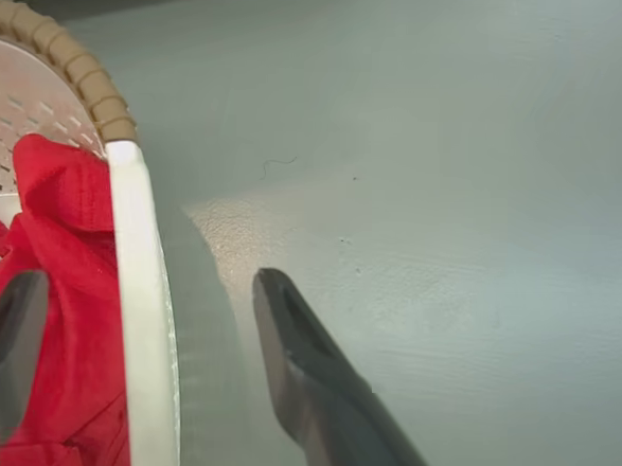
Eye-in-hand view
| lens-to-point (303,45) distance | 292 mm. |
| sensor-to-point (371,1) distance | 298 mm. |
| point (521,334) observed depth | 266 mm. |
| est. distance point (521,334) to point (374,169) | 101 mm. |
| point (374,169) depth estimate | 280 mm. |
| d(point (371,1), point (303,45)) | 40 mm. |
